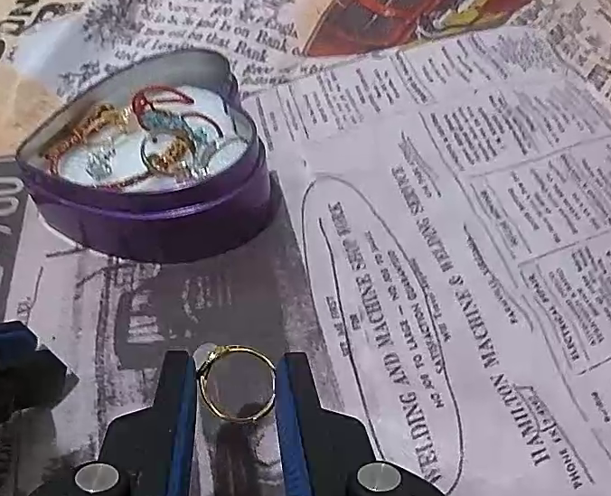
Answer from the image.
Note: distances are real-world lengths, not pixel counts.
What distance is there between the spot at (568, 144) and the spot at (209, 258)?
about 16.1 centimeters

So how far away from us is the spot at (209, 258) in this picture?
about 20.1 centimeters

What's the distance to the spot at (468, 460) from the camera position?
about 13.9 centimeters

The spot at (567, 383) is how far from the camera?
about 15.2 centimeters

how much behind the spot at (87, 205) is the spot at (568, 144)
about 3.2 centimeters

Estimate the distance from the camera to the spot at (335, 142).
about 23.7 centimeters

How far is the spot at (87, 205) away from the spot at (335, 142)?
about 10.7 centimeters

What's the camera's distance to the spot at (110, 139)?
about 22.1 centimeters

